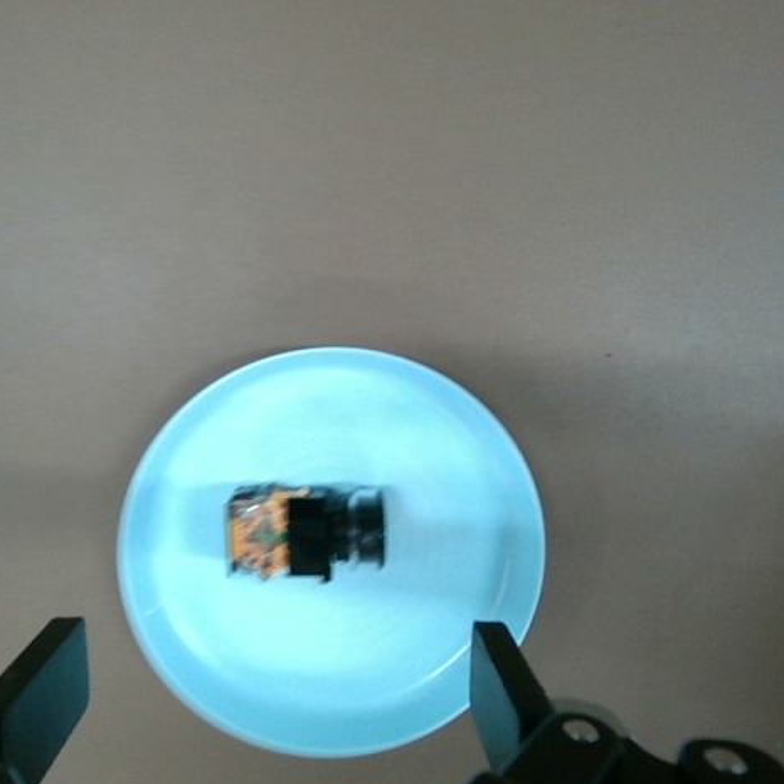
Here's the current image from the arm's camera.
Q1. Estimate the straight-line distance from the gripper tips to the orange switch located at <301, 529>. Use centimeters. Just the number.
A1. 10.9

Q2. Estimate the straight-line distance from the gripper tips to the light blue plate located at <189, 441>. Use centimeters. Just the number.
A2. 14.1

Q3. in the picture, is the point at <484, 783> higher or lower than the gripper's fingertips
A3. lower

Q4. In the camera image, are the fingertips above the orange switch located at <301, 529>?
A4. no

